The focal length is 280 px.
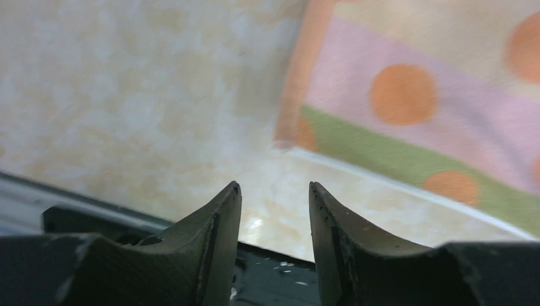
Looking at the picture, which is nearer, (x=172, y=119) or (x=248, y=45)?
(x=248, y=45)

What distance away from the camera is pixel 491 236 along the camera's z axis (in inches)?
8.83

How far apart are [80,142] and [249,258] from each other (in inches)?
7.16

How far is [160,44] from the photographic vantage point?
0.195 metres

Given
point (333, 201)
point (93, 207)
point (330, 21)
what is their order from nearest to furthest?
point (333, 201)
point (330, 21)
point (93, 207)

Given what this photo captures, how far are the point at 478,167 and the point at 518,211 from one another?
53 mm

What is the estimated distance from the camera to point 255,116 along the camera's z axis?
0.208 meters

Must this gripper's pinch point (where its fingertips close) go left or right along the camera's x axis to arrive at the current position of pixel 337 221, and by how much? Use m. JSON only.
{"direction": "right", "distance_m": 0.021}

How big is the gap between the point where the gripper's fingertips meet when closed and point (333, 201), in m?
0.043

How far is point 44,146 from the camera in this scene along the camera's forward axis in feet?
0.791

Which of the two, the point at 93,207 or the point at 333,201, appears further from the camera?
the point at 93,207

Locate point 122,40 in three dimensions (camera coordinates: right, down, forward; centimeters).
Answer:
(-11.0, -8.1, 19.7)

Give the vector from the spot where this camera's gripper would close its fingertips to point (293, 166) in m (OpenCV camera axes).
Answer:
(0.015, -0.008, 0.071)

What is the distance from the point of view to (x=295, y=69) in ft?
0.628

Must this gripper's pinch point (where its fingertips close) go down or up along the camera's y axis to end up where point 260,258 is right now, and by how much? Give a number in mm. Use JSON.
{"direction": "down", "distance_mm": 80}

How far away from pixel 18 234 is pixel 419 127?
39.5 centimetres

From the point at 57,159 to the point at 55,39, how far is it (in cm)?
10.4

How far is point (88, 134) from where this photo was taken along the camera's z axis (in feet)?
0.758

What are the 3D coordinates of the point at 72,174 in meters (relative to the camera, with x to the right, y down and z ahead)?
(-0.185, 0.020, 0.249)

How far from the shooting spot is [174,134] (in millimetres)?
222

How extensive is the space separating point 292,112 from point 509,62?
0.143 meters

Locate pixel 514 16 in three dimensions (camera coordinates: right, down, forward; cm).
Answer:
(14.6, -8.3, 16.5)

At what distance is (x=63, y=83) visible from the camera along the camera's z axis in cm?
21.6

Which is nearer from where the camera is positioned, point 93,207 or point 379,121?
point 379,121

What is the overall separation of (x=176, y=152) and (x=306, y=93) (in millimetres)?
116

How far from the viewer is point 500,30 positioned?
16.8cm

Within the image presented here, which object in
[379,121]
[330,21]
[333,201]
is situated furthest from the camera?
[379,121]
